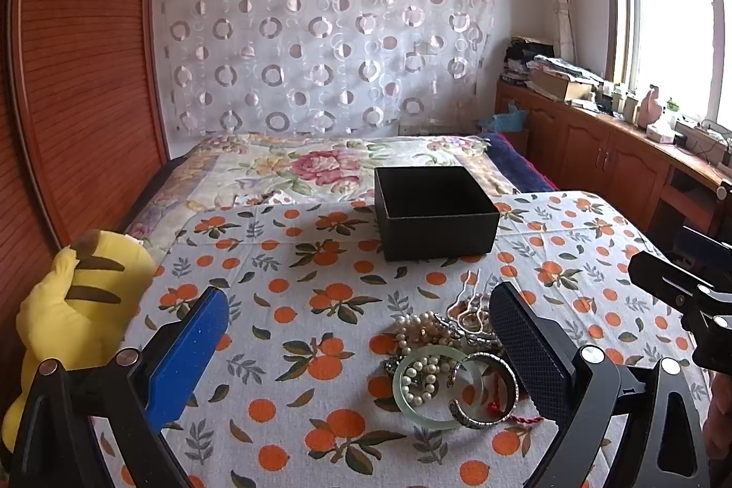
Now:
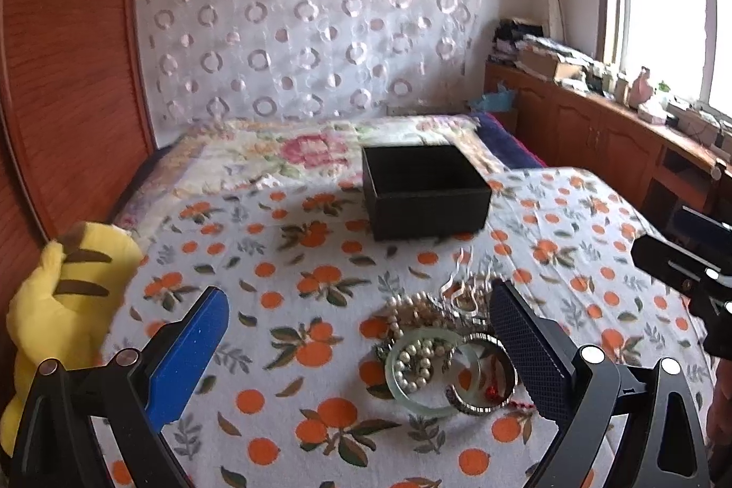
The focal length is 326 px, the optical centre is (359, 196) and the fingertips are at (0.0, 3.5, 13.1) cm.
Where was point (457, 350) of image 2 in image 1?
[461, 366]
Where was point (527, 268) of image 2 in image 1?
[531, 289]
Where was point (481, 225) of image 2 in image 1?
[489, 247]
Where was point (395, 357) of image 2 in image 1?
[403, 372]
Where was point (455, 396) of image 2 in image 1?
[458, 410]
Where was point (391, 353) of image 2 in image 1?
[399, 369]
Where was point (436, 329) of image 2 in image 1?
[442, 347]
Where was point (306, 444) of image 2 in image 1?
[315, 452]
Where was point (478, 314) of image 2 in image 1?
[483, 333]
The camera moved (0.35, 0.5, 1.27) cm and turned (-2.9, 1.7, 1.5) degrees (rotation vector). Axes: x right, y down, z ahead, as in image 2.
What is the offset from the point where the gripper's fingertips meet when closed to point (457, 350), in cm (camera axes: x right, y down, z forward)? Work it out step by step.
Match in image 1: (461, 366)
Lens distortion: too large to triangulate
Depth ≈ 22.8 cm
Right of the camera ≈ 7.7 cm
Down from the camera ≈ 12.1 cm
From the fingertips = (right, down, depth) - fingertips = (7.7, 12.1, 22.8) - (0.0, 3.5, 13.1) = (7.7, 8.6, 9.7) cm
Is that point where the fingertips would close? no
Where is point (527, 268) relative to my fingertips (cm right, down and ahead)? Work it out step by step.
Match in image 1: (531, 289)
Lens distortion: too large to triangulate
Depth ≈ 30.1 cm
Right of the camera ≈ 17.4 cm
Down from the camera ≈ 7.4 cm
From the fingertips = (right, down, depth) - fingertips = (17.4, 7.4, 30.1) - (0.0, 3.5, 13.1) = (17.4, 3.9, 17.0) cm
Is that point where the fingertips would close? no
